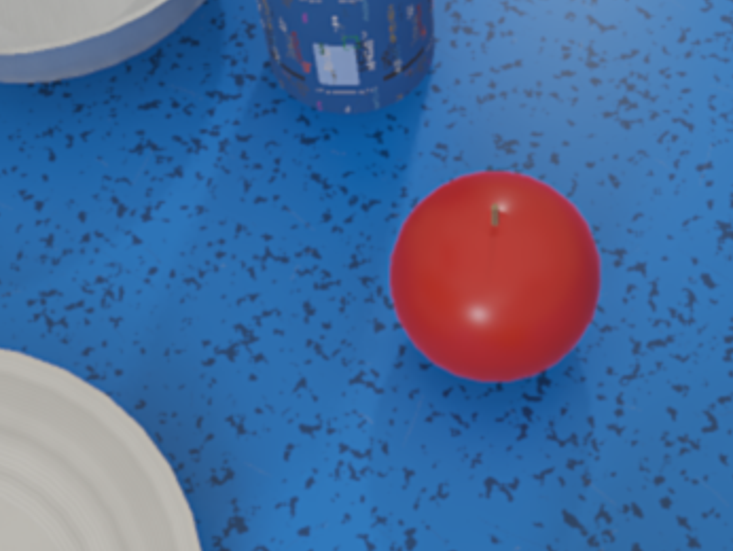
Work out how far the point at (123, 492) is from the camera's viewpoint.
=> about 51.2 cm
Work out how far the point at (619, 229) is from the camera's viewpoint.
=> about 57.2 cm
Work out how far the point at (579, 238) is from the camera's viewpoint.
=> about 50.1 cm
